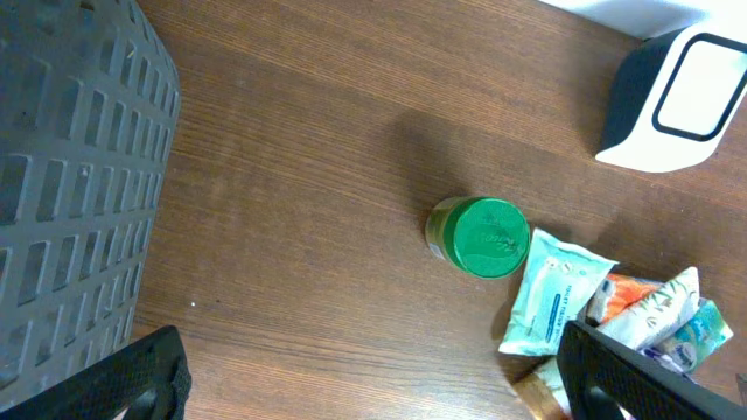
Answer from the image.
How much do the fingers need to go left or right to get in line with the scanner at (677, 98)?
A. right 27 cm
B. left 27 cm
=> A
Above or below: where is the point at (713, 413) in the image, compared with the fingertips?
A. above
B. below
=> B
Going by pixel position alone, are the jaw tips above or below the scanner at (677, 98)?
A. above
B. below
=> B
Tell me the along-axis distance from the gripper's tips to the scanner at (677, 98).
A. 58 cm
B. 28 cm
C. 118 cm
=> B
